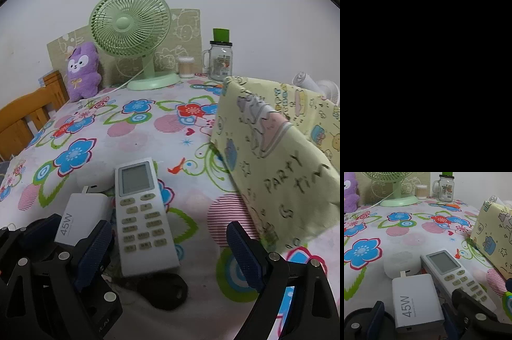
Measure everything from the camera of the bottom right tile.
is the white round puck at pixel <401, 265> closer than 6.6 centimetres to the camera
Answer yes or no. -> No.
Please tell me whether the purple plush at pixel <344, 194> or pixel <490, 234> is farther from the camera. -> The purple plush at pixel <344, 194>.
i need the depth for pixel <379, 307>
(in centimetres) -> 9.0 centimetres.
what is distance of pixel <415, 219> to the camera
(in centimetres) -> 30.8 centimetres.
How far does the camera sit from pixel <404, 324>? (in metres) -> 0.083 metres.
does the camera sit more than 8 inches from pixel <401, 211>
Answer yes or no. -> Yes.
